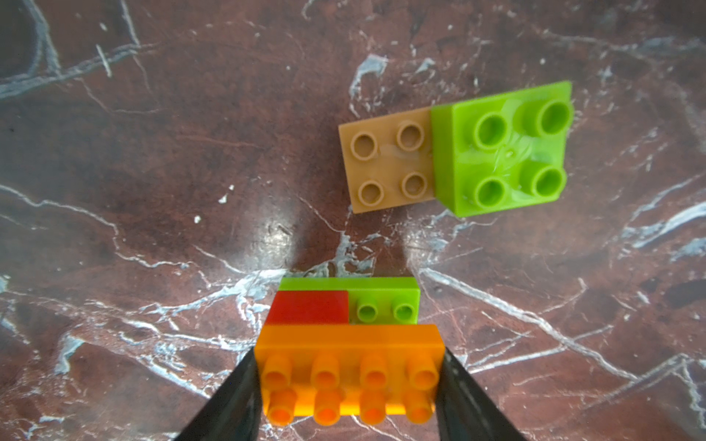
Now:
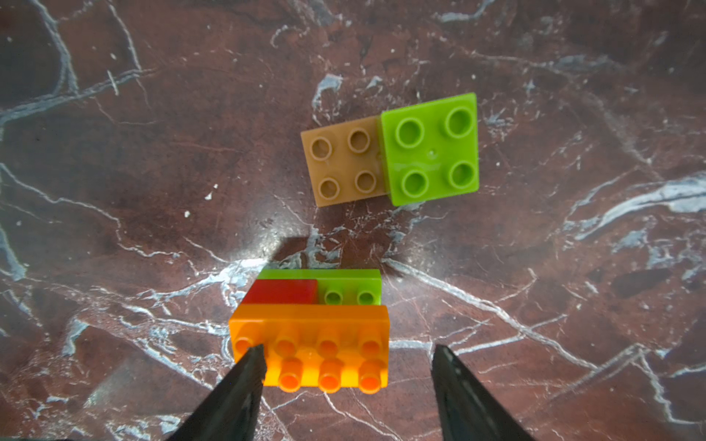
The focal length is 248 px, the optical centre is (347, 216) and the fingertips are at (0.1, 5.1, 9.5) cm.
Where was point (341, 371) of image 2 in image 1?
[385, 401]
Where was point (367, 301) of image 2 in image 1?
[405, 316]
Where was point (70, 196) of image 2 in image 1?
[55, 199]
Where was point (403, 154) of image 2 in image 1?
[477, 157]
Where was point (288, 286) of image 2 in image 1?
[316, 300]
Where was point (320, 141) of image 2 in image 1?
[363, 137]
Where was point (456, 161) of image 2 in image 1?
[543, 167]
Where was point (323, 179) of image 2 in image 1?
[365, 182]
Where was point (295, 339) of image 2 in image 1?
[336, 370]
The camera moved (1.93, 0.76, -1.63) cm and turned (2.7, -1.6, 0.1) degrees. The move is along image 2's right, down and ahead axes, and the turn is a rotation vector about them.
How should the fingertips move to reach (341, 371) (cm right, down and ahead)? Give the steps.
Same point in image 1: (385, 401)
Lens distortion: small
With the camera's turn undone = (385, 401) rotated by (-2.7, 1.6, -0.1) degrees = (394, 421)
Disparity in x = 394 - 341 = 53 px
Pixels from centre = 394 - 347 = 47 px
Depth = (focal length * move right - pixels from centre * move ahead) / disparity = (248 * 1.93 - 47 * (-1.63)) / 53 = (478.64 - (-76.61)) / 53 = 555.25 / 53 = 10.5 cm
Right of the camera: about -0.3 cm
Down from the camera: about 6.1 cm
From the fingertips = (right, down, depth) - fingertips = (-0.3, 6.1, 10.5) - (0.1, 5.1, 9.5) = (-0.4, 1.0, 1.0) cm
Between the fingers? maybe
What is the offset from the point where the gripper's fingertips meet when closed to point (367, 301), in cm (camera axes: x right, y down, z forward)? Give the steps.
Same point in image 1: (405, 316)
Lens distortion: small
With the camera's turn undone = (405, 316) rotated by (-2.7, 1.6, -0.1) degrees = (414, 331)
Disparity in x = 414 - 367 = 47 px
Pixels from centre = 414 - 347 = 67 px
Depth = (focal length * move right - pixels from centre * move ahead) / disparity = (248 * 1.93 - 67 * (-1.63)) / 47 = (478.64 - (-109.21)) / 47 = 587.85 / 47 = 12.5 cm
Right of the camera: about 1.0 cm
Down from the camera: about 4.0 cm
From the fingertips = (right, down, depth) - fingertips = (1.0, 4.0, 12.5) - (0.1, 5.1, 9.5) = (0.9, -1.1, 3.0) cm
Between the fingers? no
